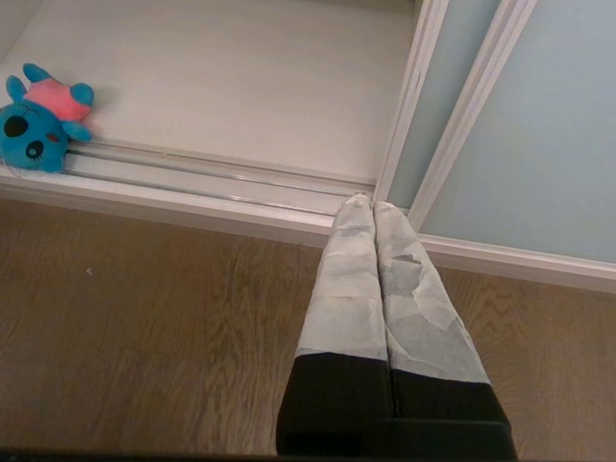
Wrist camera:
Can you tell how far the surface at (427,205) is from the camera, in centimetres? 56.7 centimetres
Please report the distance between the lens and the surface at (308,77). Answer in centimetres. 78.5 centimetres
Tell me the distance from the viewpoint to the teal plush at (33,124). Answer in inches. 25.9 inches
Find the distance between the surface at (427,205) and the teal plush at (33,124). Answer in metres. 0.588 metres
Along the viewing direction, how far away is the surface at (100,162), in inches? 28.1 inches
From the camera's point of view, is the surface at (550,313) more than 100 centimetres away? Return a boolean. false
